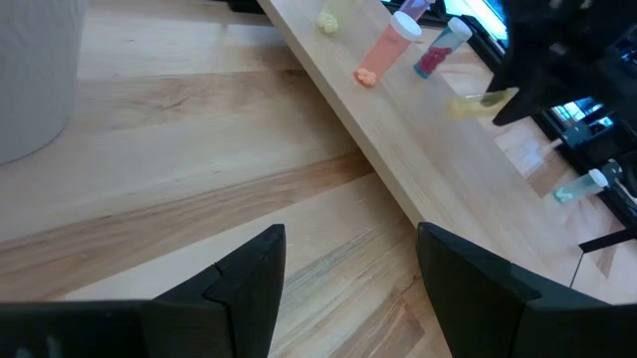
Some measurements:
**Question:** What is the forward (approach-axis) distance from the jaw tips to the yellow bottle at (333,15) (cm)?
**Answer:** 25.2 cm in the pointing direction.

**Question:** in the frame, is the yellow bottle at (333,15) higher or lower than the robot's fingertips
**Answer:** The yellow bottle at (333,15) is higher in the frame.

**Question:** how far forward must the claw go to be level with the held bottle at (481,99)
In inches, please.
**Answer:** 8.9 in ahead.

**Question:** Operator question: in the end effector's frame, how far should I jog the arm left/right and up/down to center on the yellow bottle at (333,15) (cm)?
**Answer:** Move 0.1 cm to the right and 10.1 cm up.

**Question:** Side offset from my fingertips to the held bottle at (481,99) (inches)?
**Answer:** Probably 5.7 in to the right.

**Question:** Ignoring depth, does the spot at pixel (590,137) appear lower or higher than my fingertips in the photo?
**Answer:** In the photo, the spot at pixel (590,137) appears higher than the fingertips.

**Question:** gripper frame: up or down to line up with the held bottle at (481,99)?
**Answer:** In the gripper's own frame, the vertical direction toward the held bottle at (481,99) is up.

